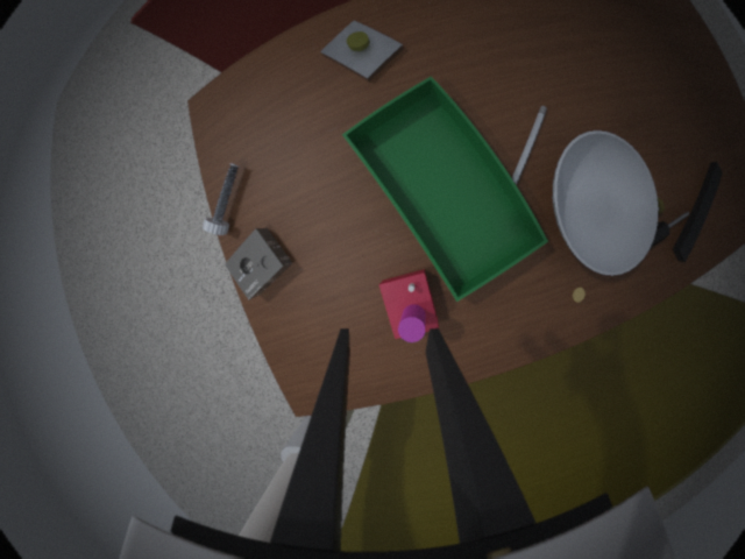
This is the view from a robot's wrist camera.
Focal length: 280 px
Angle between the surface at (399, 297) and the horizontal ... 0 degrees
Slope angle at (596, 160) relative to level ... 40 degrees
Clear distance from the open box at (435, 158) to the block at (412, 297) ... 1.4 centimetres
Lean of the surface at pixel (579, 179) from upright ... 84 degrees
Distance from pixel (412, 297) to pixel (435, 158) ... 16.3 centimetres
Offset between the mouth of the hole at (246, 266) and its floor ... 1.0 centimetres
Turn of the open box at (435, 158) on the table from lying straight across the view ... 55 degrees
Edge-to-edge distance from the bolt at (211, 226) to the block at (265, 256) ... 3.5 centimetres
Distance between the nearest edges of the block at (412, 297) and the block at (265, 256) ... 12.1 centimetres
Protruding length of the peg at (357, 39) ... 1.0 centimetres
